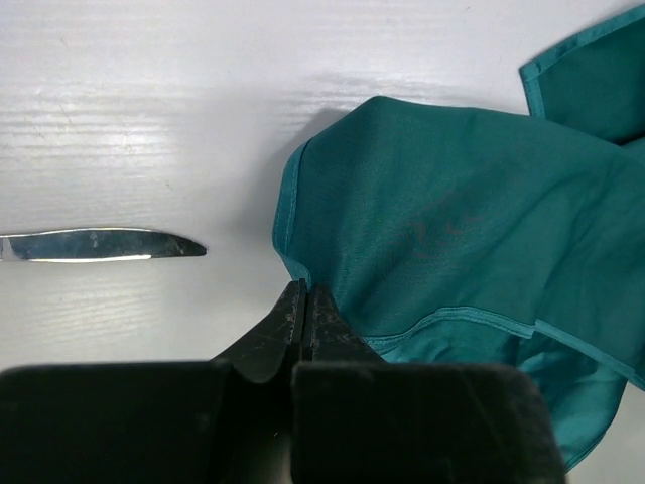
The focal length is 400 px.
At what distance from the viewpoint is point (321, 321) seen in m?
0.101

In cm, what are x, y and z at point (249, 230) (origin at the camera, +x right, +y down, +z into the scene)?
(-4.1, -0.9, 21.2)

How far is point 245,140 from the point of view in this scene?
7.84 inches

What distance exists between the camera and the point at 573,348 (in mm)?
277

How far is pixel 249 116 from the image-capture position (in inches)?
7.74

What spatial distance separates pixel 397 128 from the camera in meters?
0.185

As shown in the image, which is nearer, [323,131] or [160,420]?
[160,420]

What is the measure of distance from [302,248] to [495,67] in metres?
0.157

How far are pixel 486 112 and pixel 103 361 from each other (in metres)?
0.242

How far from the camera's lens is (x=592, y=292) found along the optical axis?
0.893 feet

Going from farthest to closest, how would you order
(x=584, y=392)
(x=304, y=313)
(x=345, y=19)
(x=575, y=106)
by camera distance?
(x=584, y=392) → (x=575, y=106) → (x=345, y=19) → (x=304, y=313)

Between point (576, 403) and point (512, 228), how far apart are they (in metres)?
0.162

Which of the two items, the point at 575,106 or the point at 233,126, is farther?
the point at 575,106

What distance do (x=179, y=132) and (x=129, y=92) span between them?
0.027 m

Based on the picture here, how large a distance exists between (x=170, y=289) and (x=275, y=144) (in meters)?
0.094

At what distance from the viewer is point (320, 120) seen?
207mm

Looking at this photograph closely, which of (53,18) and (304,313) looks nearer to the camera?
(304,313)

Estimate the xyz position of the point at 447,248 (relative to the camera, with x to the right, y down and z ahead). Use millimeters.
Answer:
(64, 0, 206)

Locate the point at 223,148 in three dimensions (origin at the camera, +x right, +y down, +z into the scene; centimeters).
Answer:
(-5.1, -5.0, 19.7)

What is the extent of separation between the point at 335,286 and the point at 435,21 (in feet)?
0.501

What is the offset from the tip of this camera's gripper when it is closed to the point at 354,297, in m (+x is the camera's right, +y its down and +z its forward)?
(0.020, 0.009, 0.046)

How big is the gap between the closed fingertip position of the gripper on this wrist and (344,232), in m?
0.043

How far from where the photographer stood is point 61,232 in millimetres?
186

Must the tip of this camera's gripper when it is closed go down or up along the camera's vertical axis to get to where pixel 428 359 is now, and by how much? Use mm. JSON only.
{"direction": "down", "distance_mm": 58}

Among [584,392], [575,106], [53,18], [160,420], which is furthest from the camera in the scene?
[584,392]

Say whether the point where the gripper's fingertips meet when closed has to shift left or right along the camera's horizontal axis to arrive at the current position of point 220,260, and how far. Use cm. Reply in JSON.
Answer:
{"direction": "left", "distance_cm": 5.1}

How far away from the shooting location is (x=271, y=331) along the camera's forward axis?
9.4 centimetres
